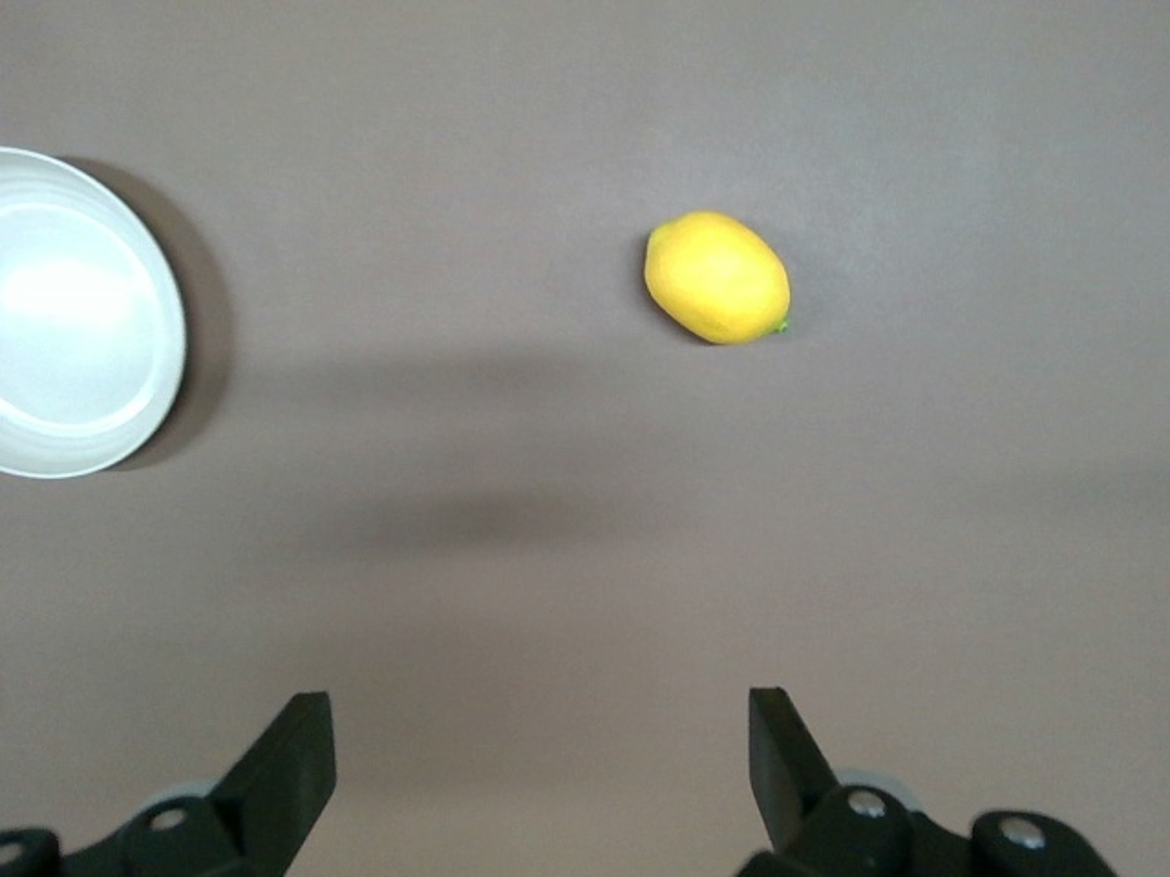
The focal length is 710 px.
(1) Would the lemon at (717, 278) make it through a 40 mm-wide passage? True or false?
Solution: false
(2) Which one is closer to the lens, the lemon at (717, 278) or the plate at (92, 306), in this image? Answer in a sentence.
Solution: Between the lemon at (717, 278) and the plate at (92, 306), the one more in the foreground is the lemon.
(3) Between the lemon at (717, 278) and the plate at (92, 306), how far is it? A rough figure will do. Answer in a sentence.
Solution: The straight-line distance between the plate at (92, 306) and the lemon at (717, 278) is 0.38 m.
